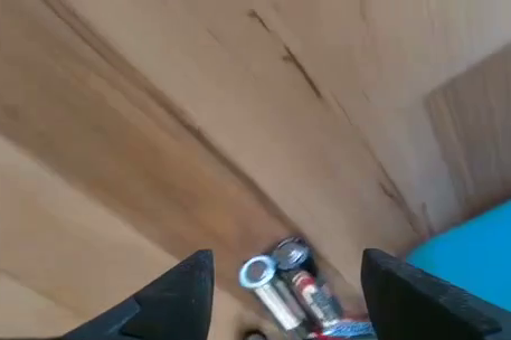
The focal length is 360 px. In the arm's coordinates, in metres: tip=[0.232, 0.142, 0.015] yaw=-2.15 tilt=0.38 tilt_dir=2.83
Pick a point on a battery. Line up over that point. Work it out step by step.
Battery: pixel (259, 280)
Going straight down, the gripper lands at: (280, 209)
Gap right in the picture ≈ -0.008 m
Gap up in the picture ≈ -0.035 m
Picture right, in the arm's axes = (cos(yaw), sin(yaw)) = (cos(-2.15), sin(-2.15)) = (-0.547, -0.837)
Picture up, in the arm's axes = (-sin(yaw), cos(yaw)) = (0.837, -0.547)
Move = gap right × picture right + gap up × picture up = -0.008 × (-0.547, -0.837) + (-0.035) × (0.837, -0.547) = (-0.025, 0.026) m
Goal = tip + move = (0.232, 0.142) + (-0.025, 0.026) = (0.207, 0.168) m
Distance to move = √((-0.025)² + 0.026²) = 0.036 m
Lined up already (within 0.02 m)? 0.036 ≥ 0.02, so no
